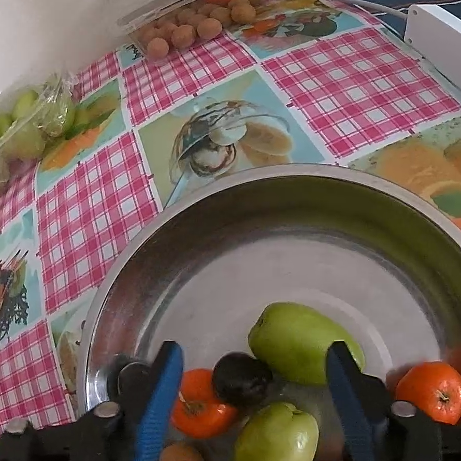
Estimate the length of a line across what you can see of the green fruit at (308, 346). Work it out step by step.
Real size ≈ 3.5 cm
Edges: (287, 379), (328, 317)
Apparent size = √((328 - 287)² + (379 - 317)²) = 74 px
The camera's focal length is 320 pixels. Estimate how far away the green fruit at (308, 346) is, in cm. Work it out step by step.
Depth = focal length × real size / apparent size = 320 × 3.5 / 74 = 15.1 cm
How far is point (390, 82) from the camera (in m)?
0.20
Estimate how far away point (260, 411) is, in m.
0.14
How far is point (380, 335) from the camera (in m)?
0.15
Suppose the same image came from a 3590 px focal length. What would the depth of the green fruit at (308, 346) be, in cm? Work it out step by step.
Depth = focal length × real size / apparent size = 3590 × 3.5 / 74 = 169.8 cm
